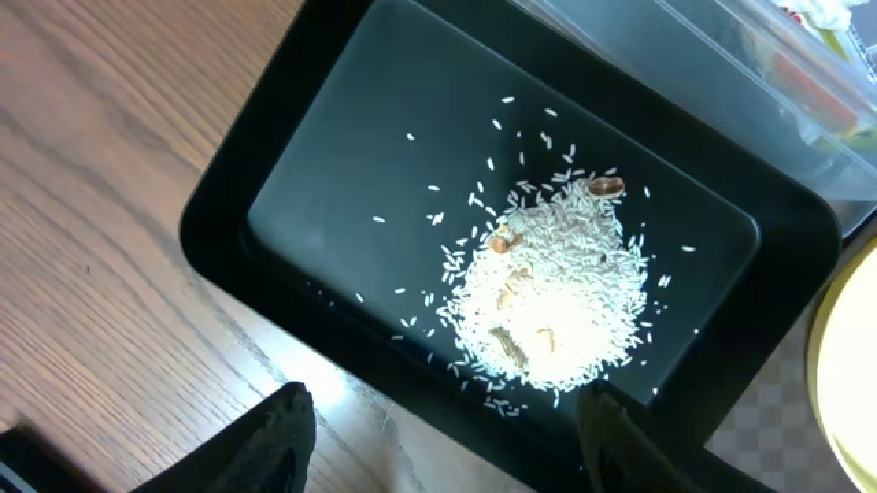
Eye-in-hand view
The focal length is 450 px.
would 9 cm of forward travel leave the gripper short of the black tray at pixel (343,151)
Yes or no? yes
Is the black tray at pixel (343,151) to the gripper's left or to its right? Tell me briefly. My answer: left.
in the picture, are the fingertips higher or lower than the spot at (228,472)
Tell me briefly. In the picture, the fingertips appear higher than the spot at (228,472).
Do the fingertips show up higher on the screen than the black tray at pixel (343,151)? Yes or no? No.
